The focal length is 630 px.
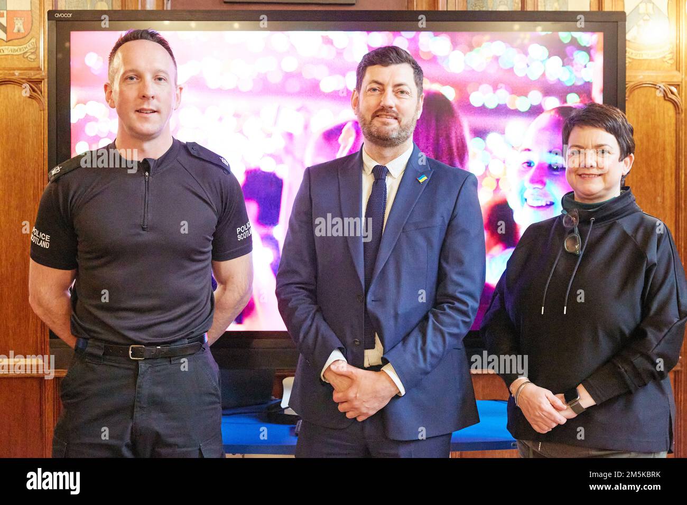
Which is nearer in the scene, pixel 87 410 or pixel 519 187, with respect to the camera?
pixel 87 410

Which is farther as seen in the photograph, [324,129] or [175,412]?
[324,129]

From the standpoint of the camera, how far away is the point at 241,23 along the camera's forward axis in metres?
2.77

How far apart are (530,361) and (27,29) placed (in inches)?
107

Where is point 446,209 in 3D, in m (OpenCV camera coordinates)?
(0.34, -0.14, 2.06)

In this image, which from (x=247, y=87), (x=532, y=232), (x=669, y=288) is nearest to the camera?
(x=669, y=288)

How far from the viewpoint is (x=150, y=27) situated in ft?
9.10

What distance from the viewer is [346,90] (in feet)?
9.16

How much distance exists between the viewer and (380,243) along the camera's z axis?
2066 mm

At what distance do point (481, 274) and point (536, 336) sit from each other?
26 cm

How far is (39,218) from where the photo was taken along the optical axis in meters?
2.03

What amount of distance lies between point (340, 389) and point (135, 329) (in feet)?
2.15

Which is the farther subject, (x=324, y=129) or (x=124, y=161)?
(x=324, y=129)

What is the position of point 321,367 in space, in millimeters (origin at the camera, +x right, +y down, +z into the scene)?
(-71, 364, 1997)

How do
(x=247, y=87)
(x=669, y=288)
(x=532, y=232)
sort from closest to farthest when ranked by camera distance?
(x=669, y=288) → (x=532, y=232) → (x=247, y=87)

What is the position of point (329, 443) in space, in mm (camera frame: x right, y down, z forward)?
(-45, 609, 2012)

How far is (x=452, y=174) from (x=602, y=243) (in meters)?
0.53

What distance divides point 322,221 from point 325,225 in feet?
0.06

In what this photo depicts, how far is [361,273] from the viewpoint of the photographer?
2029 millimetres

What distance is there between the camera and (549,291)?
2027 mm

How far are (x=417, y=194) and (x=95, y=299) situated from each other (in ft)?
3.53
